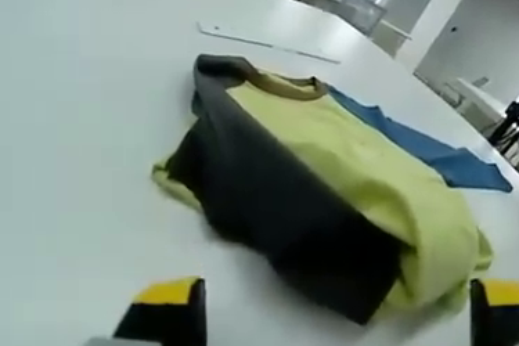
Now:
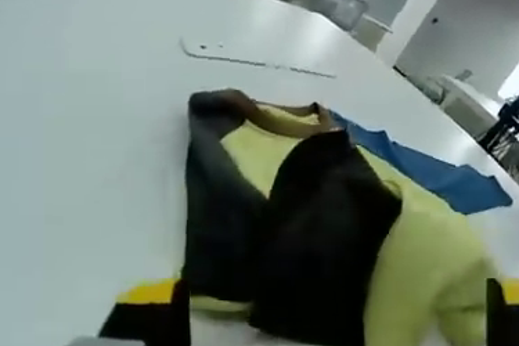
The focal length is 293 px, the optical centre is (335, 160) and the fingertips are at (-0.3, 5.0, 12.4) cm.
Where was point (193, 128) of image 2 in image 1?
[197, 83]
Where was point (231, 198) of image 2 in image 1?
[228, 139]
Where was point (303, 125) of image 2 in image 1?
[297, 90]
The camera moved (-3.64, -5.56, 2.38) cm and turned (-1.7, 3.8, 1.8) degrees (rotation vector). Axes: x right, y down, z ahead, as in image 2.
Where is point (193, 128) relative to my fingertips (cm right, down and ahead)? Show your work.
In image 1: (197, 83)
Lens distortion: too large to triangulate
Depth by eye ≈ 21.4 cm
Right of the camera ≈ -11.4 cm
Down from the camera ≈ -2.6 cm
Offset = (right, down, depth) − fingertips = (-11.4, -2.6, 21.4) − (-0.3, 5.0, 12.4) = (-11.1, -7.6, 9.0) cm
If I closed now, would that point be between the fingertips? no
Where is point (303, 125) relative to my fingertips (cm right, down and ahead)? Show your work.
In image 1: (297, 90)
Lens distortion: small
With the camera's turn undone = (297, 90) rotated by (1.7, -3.8, -1.8) degrees = (274, 81)
Parallax in y = 81 − 125 = -44 px
Pixels from centre = 81 − 160 = -79 px
Depth = (focal length × move down − pixels from centre × move ahead) / parallax = (293 × (-5.56) − (-79) × 2.38) / (-44) = (-1629.08 − (-188.02)) / (-44) = -1441.06 / (-44) = 32.8 cm
Right of the camera = (x − centre x) × depth / focal length = (303 − 335) × 32.8 / 293 = -3.6 cm
Down from the camera = (y − centre y) × depth / focal length = (125 − 160) × 32.8 / 293 = -3.9 cm
Offset = (right, down, depth) − fingertips = (-3.6, -3.9, 32.8) − (-0.3, 5.0, 12.4) = (-3.3, -8.9, 20.4) cm
If I closed now, would that point be between the fingertips? no
